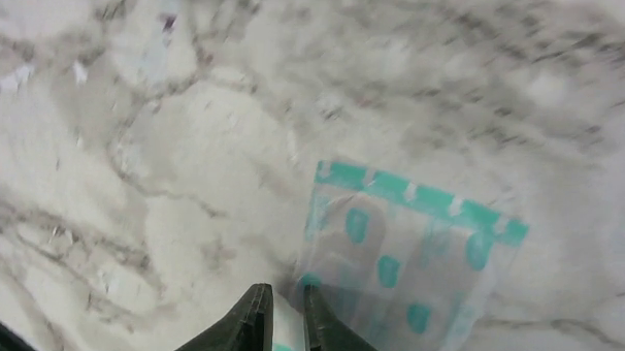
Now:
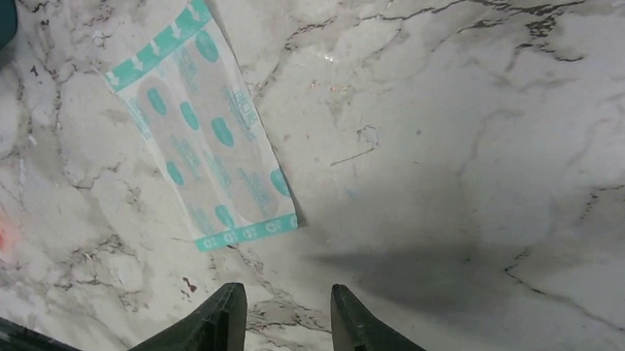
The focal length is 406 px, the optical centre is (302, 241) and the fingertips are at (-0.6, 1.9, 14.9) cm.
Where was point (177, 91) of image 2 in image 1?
[397, 246]
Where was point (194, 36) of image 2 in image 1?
[472, 232]
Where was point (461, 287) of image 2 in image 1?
out of view
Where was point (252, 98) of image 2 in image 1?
[476, 319]
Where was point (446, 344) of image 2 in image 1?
out of view
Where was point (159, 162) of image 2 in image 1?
[300, 266]
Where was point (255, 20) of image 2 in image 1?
[549, 281]
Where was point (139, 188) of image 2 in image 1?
[236, 254]
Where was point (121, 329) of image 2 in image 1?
[59, 318]
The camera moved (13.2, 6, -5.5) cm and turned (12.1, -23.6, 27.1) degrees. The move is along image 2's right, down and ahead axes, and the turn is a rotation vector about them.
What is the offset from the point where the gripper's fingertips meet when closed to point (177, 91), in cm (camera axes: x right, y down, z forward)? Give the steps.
In image 1: (397, 246)
Lens distortion: small
With the camera's turn undone = (397, 246) rotated by (-12.1, 23.6, -27.1) degrees = (613, 241)
Shift in x = 613 - 177 = 436 px
Pixels from centre = 613 - 302 = 311 px
Depth = (focal length × move right - pixels from centre × move ahead) / shift = (406 × 13.2 - 311 × (-5.5)) / 436 = (5359.2 - (-1710.5)) / 436 = 7069.7 / 436 = 16.2 cm
Right of the camera = (x - centre x) × depth / focal length = (177 - 302) × 16.2 / 406 = -5.0 cm
Down from the camera = (y - centre y) × depth / focal length = (91 - 241) × 16.2 / 406 = -6.0 cm
Offset = (right, down, depth) - fingertips = (-5.0, -6.0, 16.2) - (-0.6, 1.9, 14.9) = (-4.4, -7.9, 1.3) cm
Between the fingers? no
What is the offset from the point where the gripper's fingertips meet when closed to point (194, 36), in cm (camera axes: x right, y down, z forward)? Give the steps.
In image 1: (472, 232)
Lens distortion: small
With the camera's turn undone = (472, 232) rotated by (-12.1, 23.6, -27.1) degrees = (707, 178)
Shift in x = 707 - 194 = 513 px
Pixels from centre = 707 - 302 = 405 px
Depth = (focal length × move right - pixels from centre × move ahead) / shift = (406 × 13.2 - 405 × (-5.5)) / 513 = (5359.2 - (-2227.5)) / 513 = 7586.7 / 513 = 14.8 cm
Right of the camera = (x - centre x) × depth / focal length = (194 - 302) × 14.8 / 406 = -3.9 cm
Down from the camera = (y - centre y) × depth / focal length = (36 - 241) × 14.8 / 406 = -7.5 cm
Offset = (right, down, depth) - fingertips = (-3.9, -7.5, 14.8) - (-0.6, 1.9, 14.9) = (-3.3, -9.4, -0.1) cm
Between the fingers? no
